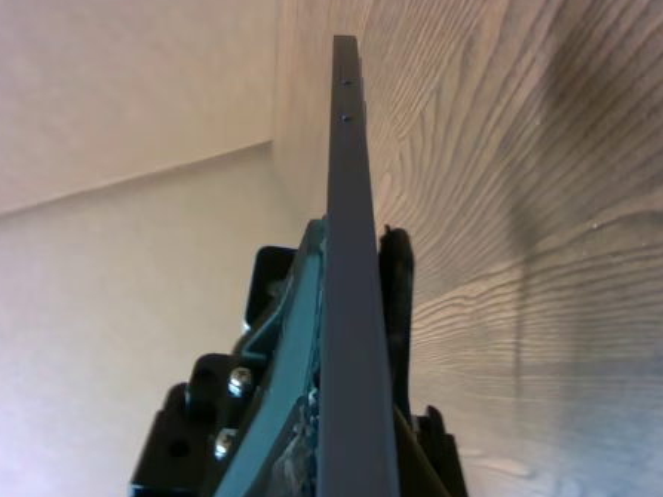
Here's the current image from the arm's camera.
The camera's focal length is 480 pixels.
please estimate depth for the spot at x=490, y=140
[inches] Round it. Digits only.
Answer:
11
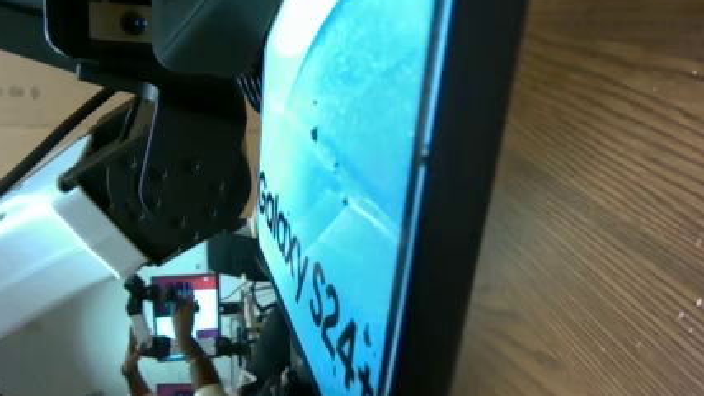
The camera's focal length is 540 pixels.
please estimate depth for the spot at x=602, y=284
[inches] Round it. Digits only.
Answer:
10
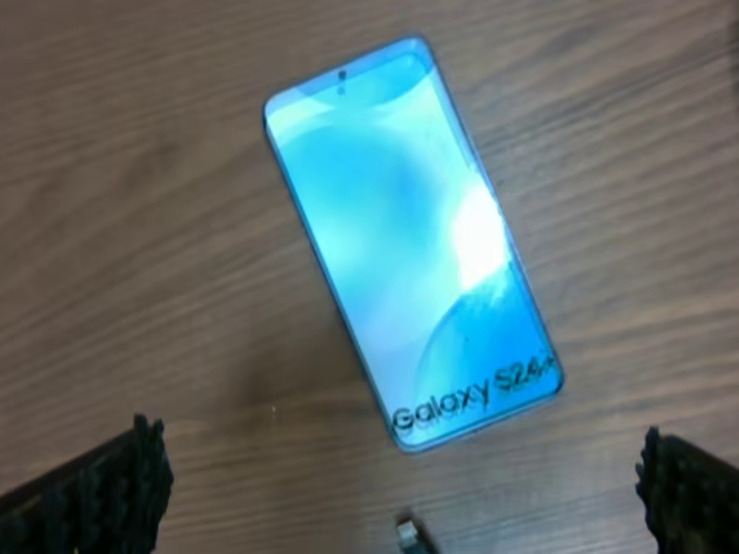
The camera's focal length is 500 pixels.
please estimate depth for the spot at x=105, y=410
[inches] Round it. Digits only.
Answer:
9
